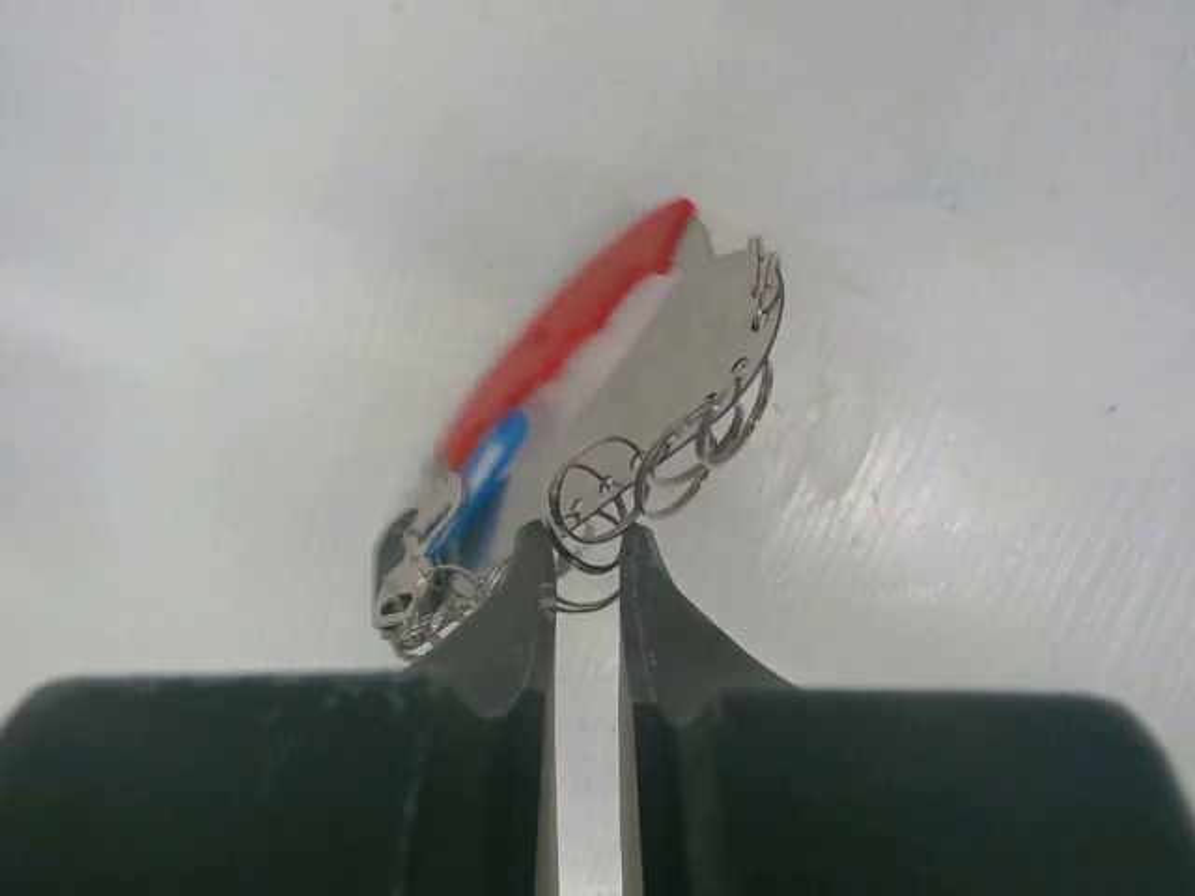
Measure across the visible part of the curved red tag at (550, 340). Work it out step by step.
Real size ≈ 11.2 cm
Edge pixels: (439, 446), (694, 205)
Apparent size = √((694 - 439)² + (446 - 205)²) = 351 px
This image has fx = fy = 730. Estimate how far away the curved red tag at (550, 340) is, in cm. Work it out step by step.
Depth = focal length · real size / apparent size = 730 · 11.2 / 351 = 23.3 cm
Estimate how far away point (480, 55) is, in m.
0.23
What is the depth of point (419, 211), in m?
0.24
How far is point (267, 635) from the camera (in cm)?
26.1
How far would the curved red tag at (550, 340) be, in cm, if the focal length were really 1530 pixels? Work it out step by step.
Depth = focal length · real size / apparent size = 1530 · 11.2 / 351 = 48.8 cm
